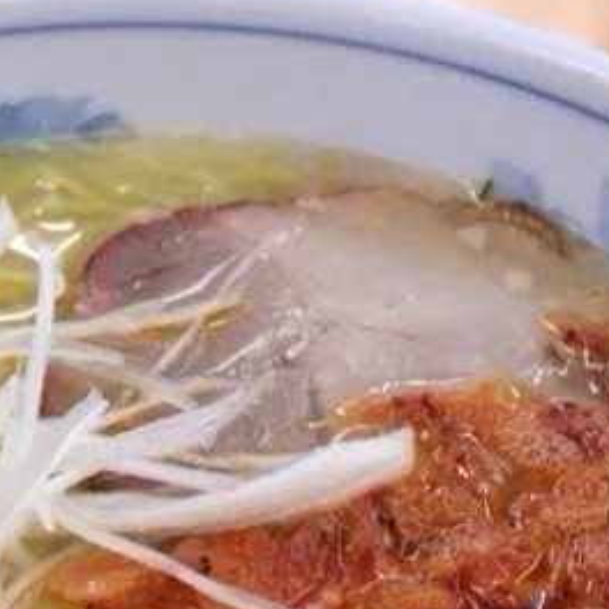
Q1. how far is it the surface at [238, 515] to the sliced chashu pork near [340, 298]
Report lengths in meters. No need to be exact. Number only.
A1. 0.04

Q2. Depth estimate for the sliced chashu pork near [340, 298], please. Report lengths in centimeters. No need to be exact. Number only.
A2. 30

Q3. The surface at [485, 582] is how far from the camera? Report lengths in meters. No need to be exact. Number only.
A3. 0.26

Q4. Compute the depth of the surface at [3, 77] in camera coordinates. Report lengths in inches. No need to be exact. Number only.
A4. 12

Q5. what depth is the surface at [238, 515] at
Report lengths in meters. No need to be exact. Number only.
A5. 0.27

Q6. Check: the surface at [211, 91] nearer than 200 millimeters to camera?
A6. No

